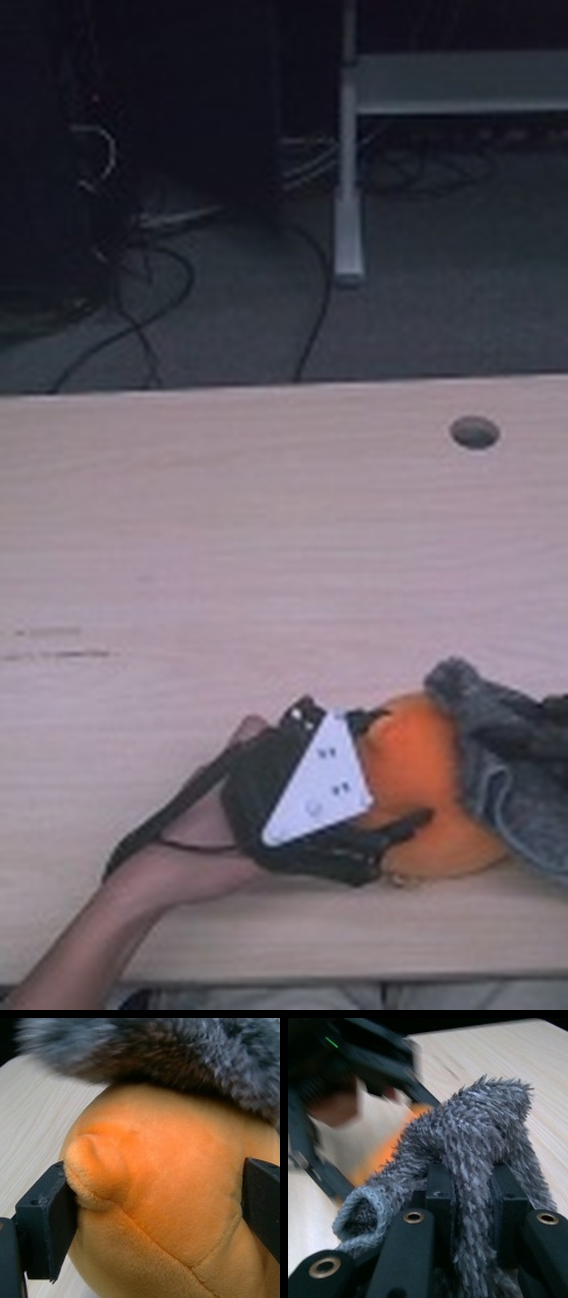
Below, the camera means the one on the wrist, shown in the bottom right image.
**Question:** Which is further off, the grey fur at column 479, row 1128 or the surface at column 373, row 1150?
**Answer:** The surface at column 373, row 1150 is further.

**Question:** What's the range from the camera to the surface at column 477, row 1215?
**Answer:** Roughly 7.8 cm.

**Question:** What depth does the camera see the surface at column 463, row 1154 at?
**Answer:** About 8.4 cm from the camera.

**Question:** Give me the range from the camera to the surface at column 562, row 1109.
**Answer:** Roughly 34.7 cm.

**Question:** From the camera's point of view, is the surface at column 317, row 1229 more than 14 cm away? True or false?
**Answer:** True

